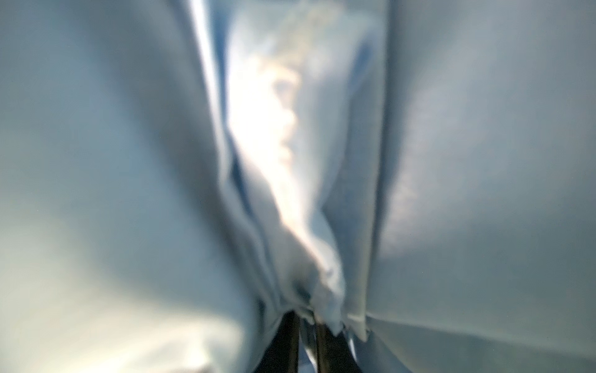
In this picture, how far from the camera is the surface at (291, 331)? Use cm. 6.9
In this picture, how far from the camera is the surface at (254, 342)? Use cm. 8.0
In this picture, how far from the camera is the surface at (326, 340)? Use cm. 6.3
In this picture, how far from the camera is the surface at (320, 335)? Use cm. 6.5
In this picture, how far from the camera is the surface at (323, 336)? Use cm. 6.4
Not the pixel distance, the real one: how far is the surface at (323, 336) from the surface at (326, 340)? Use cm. 0.2
